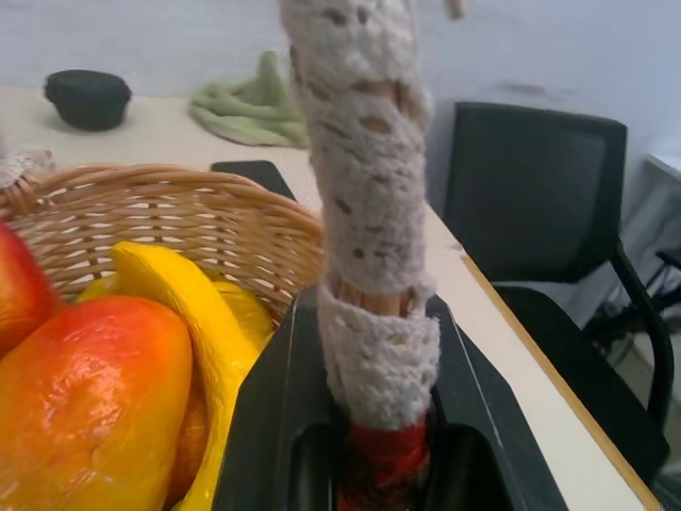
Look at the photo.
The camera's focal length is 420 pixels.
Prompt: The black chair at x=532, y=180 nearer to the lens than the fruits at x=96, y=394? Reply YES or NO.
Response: NO.

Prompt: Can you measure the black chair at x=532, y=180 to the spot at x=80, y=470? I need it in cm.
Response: About 89.3 centimeters apart.

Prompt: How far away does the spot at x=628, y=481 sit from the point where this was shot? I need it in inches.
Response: I'd estimate 10.3 inches.

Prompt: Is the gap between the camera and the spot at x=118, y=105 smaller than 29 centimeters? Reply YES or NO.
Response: NO.

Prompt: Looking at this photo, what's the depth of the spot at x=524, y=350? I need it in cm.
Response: Somewhere near 34.0 centimeters.

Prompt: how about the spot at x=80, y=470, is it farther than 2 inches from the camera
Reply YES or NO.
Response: YES.

